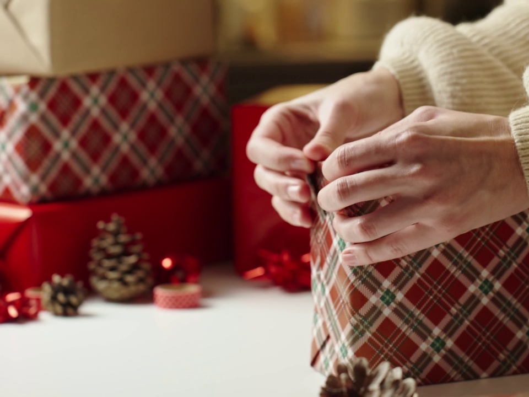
Jaw opening for the pine cone seen at (118, 263)?
0.06 metres
How long is the pine cone seen at (118, 263) at its longest point?
0.08 metres
So how far away from us is the red gift box seen at (256, 200) in this picture?
1.28 metres
What size is the washi tape roll seen at (177, 295) along its longest edge?
0.04 metres
Can you measure the red gift box seen at (256, 200) to the pine cone seen at (118, 263)?
0.16 metres
